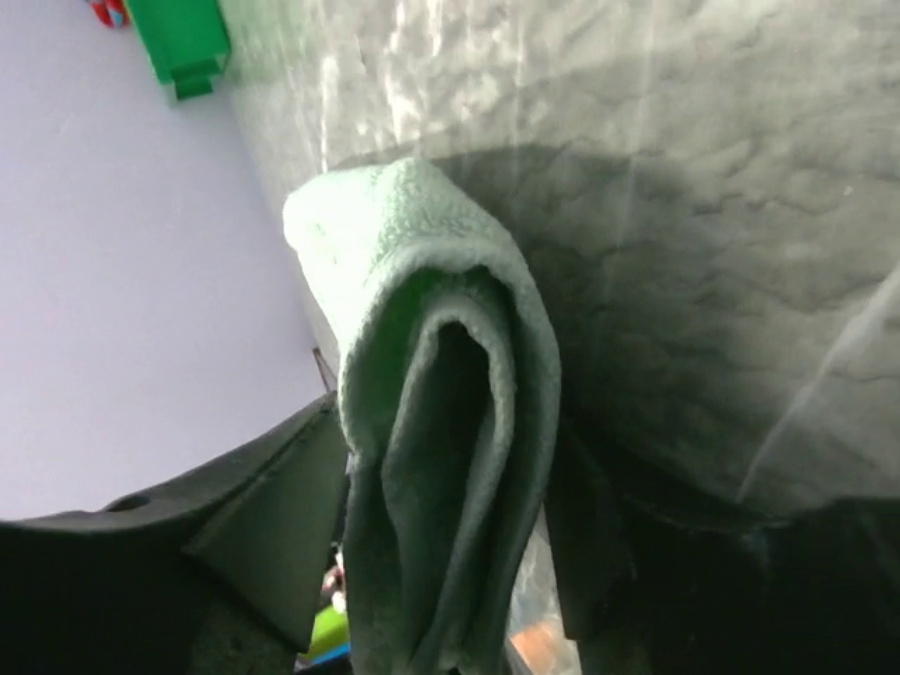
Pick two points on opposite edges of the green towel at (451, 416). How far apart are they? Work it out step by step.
Physical span ≈ 3.5 cm
Opposite edges: (346, 433), (558, 400)
Apparent span = √((558 − 346)² + (433 − 400)²) = 215 px
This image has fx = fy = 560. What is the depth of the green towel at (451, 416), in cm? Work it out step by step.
Depth = focal length × physical span ÷ apparent span = 560 × 3.5 ÷ 215 = 9.1 cm
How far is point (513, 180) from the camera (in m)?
0.123
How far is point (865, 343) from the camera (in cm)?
6.5
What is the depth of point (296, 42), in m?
0.253
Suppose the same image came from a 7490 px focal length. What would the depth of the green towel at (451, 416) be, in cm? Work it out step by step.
Depth = focal length × physical span ÷ apparent span = 7490 × 3.5 ÷ 215 = 121.9 cm
